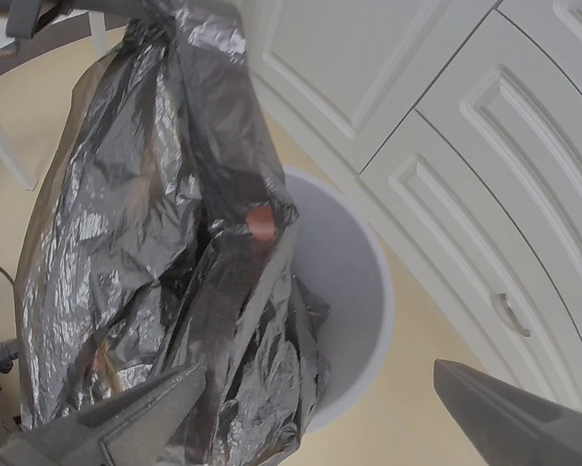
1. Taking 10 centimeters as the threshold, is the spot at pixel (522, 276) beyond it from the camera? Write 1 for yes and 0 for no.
1
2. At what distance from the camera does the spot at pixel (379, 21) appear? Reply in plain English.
29.2 centimeters or so.
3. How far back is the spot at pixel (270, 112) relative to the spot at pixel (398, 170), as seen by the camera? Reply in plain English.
The spot at pixel (270, 112) is 18.7 centimeters farther back.
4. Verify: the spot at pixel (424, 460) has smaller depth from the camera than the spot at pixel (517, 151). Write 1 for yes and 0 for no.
0
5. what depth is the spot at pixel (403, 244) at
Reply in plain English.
It's roughly 48.9 centimeters from the lens.
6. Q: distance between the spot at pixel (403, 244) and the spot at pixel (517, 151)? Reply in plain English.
Around 28.6 centimeters, point to point.
